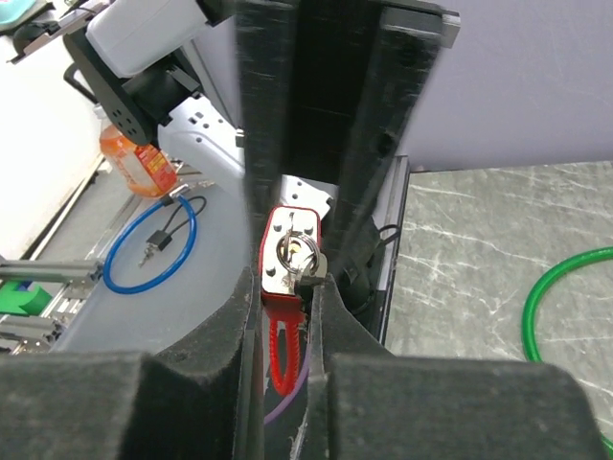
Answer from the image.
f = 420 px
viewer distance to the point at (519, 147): 25 inches
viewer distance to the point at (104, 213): 97 inches
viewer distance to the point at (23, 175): 95 inches
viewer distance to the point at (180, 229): 30 inches
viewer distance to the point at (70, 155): 108 inches
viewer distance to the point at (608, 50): 20 inches
